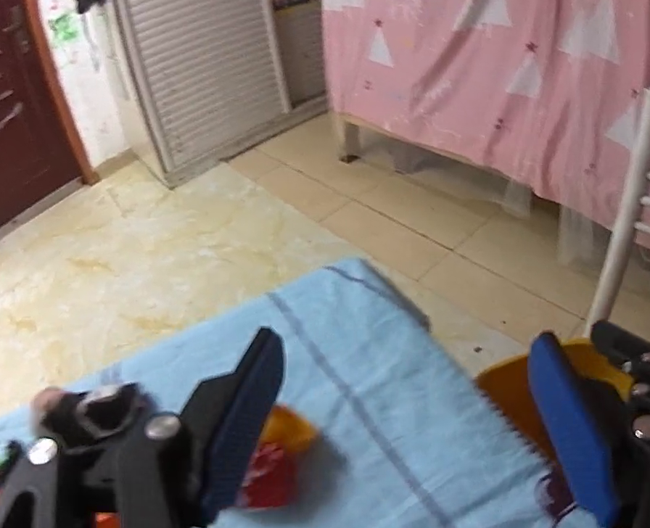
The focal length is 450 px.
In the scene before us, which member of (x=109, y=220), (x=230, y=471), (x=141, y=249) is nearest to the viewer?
(x=230, y=471)

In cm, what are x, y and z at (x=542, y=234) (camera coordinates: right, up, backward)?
(76.3, 9.8, -143.9)

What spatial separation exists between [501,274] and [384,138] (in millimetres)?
954

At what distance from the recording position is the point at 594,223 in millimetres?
1163

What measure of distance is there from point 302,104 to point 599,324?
2.417 m

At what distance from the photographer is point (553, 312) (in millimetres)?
1201

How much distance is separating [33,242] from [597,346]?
2.508 meters

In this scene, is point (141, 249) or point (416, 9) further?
point (141, 249)

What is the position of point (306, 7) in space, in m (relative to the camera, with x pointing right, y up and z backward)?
(-0.149, 1.371, -2.139)

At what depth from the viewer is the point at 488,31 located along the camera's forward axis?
1169 mm

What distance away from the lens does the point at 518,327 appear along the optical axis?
1193mm

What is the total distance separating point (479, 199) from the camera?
64.67 inches

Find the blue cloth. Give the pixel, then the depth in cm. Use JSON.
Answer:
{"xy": [369, 500], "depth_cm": 23.9}

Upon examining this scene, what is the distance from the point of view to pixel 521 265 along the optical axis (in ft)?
4.467

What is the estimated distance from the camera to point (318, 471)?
26.0 cm

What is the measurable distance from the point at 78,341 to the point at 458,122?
5.128 ft

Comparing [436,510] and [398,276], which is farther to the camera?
[398,276]

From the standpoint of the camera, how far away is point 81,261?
1.822 m
